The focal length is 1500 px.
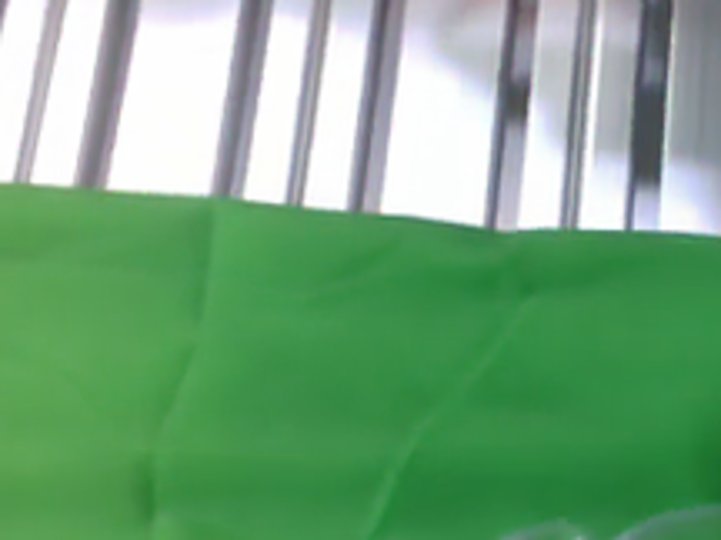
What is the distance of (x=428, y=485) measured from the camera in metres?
0.40

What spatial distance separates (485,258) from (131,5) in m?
0.14

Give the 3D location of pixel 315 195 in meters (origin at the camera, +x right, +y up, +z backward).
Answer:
(-0.012, 0.021, -0.432)

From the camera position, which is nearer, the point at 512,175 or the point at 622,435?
the point at 622,435

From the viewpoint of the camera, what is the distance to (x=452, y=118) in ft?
1.42

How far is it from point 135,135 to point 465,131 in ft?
0.31

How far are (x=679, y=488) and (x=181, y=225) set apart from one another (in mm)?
155

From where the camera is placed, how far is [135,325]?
0.42 meters

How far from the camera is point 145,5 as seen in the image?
459 millimetres

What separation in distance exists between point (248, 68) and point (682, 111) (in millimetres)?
128

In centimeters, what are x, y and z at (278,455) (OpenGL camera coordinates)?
(-2.1, -4.9, -40.6)

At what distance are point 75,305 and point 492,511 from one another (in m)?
0.13

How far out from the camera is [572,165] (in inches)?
16.62

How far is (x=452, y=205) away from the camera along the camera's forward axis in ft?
1.39

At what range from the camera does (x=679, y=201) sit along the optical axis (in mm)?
413

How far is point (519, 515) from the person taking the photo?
390 mm

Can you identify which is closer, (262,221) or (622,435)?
(622,435)

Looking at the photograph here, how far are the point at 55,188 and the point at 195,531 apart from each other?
4.16 inches

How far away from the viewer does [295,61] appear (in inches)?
17.55

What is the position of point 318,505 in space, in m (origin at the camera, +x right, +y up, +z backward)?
(-0.011, -0.062, -0.401)
